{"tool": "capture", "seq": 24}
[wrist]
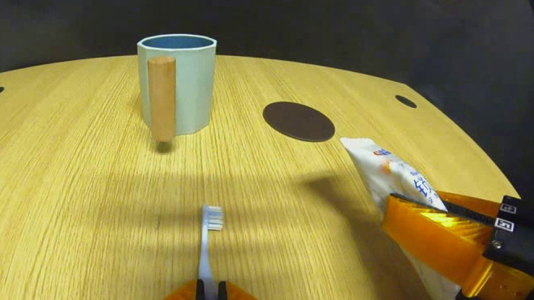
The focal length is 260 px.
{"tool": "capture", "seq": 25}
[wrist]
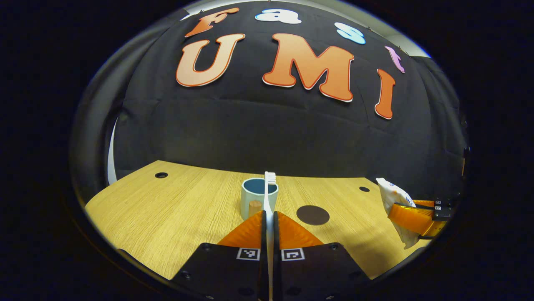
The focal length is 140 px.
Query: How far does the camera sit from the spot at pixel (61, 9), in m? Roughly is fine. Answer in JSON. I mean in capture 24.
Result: {"answer_m": 0.31}
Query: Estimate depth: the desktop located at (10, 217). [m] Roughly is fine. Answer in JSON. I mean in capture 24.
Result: {"answer_m": 0.13}
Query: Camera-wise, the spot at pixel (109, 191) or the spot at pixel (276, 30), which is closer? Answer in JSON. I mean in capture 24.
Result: {"answer": "spot at pixel (109, 191)"}
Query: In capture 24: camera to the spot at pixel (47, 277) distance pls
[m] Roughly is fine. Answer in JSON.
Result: {"answer_m": 0.11}
